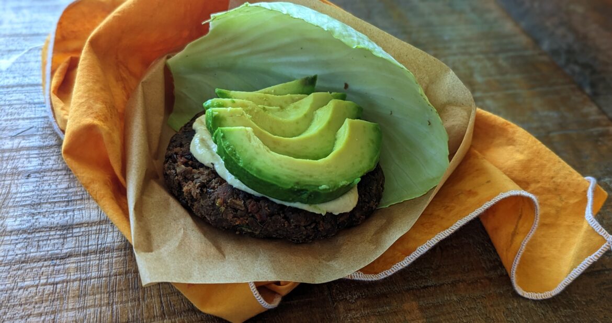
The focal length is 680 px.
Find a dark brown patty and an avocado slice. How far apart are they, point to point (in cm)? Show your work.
Dark brown patty: pixel (255, 208), depth ≈ 30.1 cm
Avocado slice: pixel (298, 170), depth ≈ 28.9 cm
Offset across the image ≈ 2.5 cm
Depth offset = 30.1 - 28.9 = 1.2 cm
Straight-line distance = √(offset across the image² + depth offset²) = √(2.5² + 1.2²) = 2.8 cm
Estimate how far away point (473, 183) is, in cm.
33.5
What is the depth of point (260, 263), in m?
0.300
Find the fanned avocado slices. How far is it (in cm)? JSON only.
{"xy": [293, 140], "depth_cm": 30.2}
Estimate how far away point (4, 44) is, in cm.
42.5
